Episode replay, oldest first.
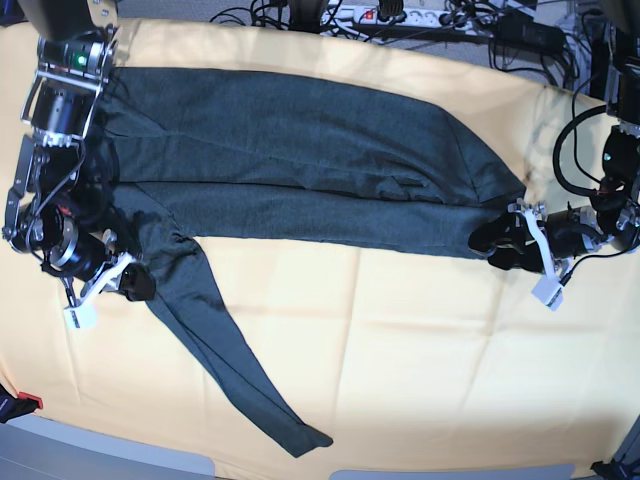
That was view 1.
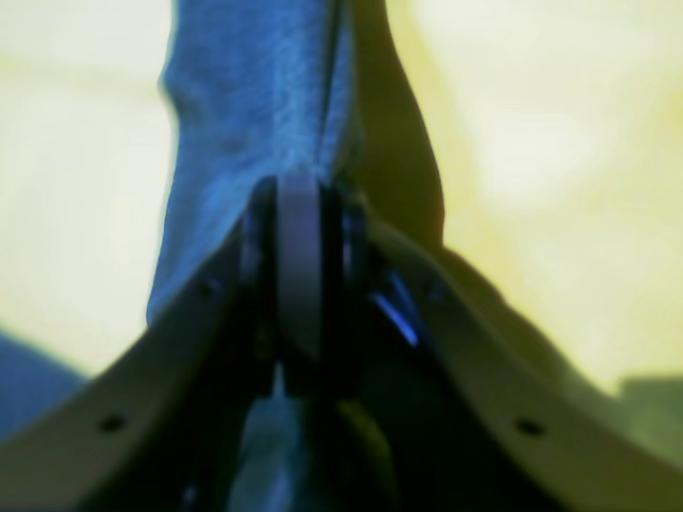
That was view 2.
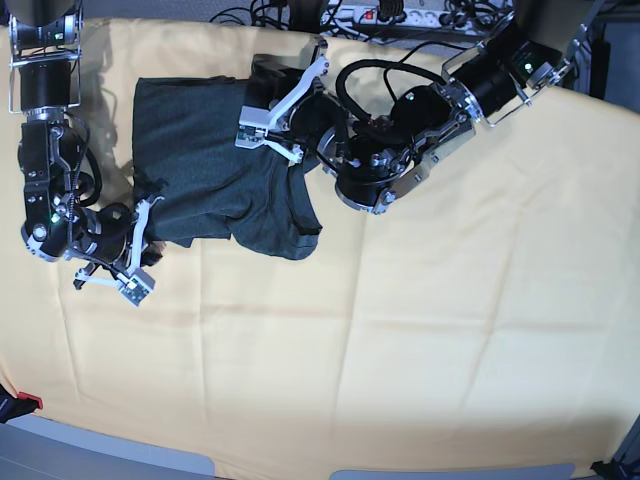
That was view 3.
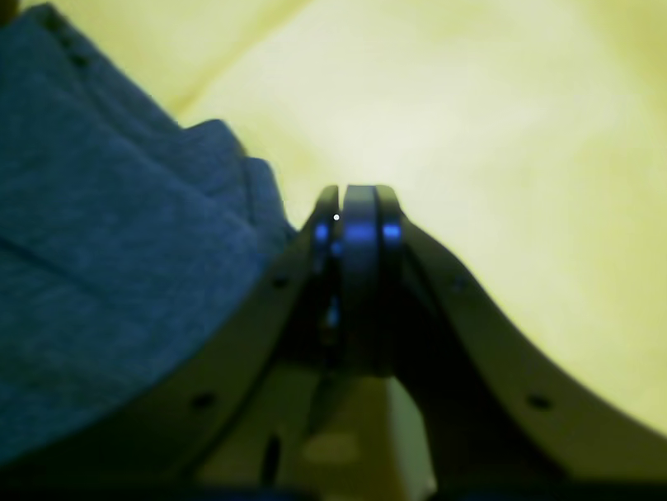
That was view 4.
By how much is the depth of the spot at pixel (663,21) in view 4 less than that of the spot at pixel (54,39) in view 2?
63 mm.
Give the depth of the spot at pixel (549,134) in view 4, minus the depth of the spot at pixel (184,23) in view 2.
-26 mm.
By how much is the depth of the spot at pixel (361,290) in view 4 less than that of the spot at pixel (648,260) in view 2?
50 mm.
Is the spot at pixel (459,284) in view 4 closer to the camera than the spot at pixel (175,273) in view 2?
Yes.
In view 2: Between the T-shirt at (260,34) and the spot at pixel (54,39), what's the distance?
117 mm.
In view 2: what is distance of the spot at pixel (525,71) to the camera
164 mm.
